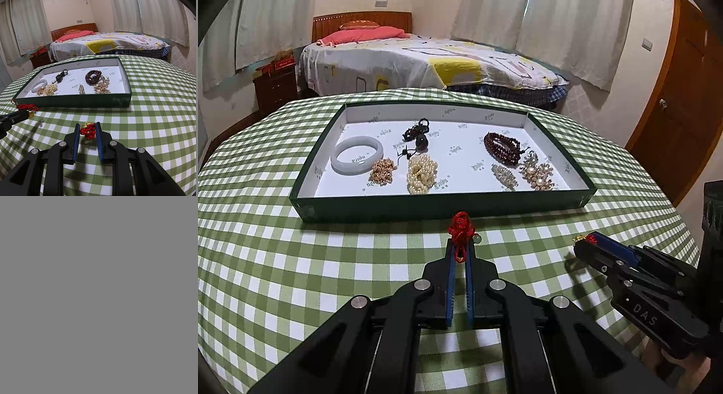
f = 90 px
measured depth of the surface at (120, 108) ... 17 centimetres.
depth diff the surface at (31, 79) - the surface at (64, 109) ... 10 centimetres.
the surface at (62, 71) range from camera ... 35 centimetres.
the surface at (76, 98) depth ... 17 centimetres.
the surface at (63, 30) depth from viewpoint ... 184 centimetres.
the surface at (79, 90) depth estimate ... 23 centimetres.
